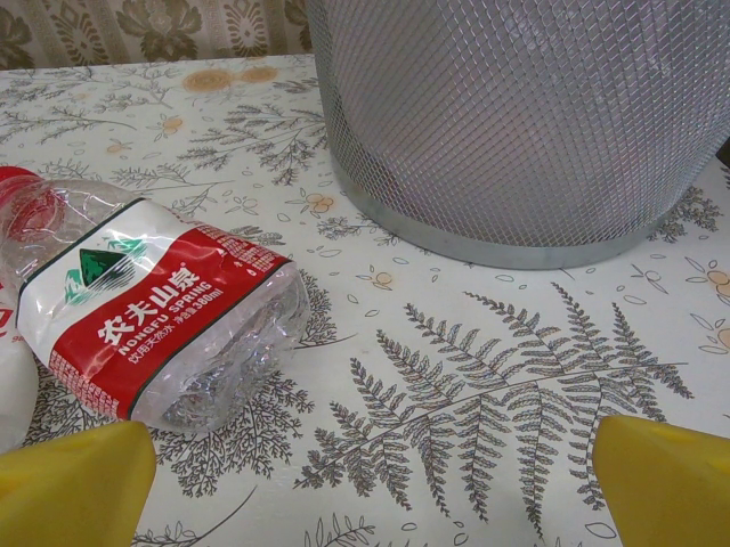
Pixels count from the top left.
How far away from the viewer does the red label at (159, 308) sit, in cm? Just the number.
15.8
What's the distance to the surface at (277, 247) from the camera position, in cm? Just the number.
23.2
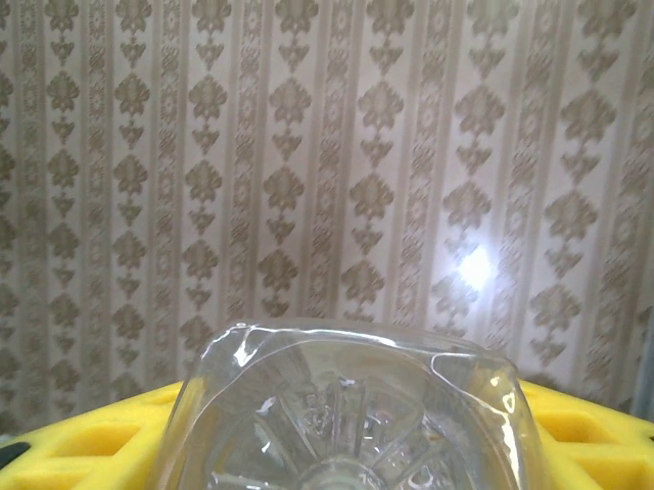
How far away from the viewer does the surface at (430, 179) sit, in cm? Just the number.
59.1
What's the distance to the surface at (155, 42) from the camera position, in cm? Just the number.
65.5
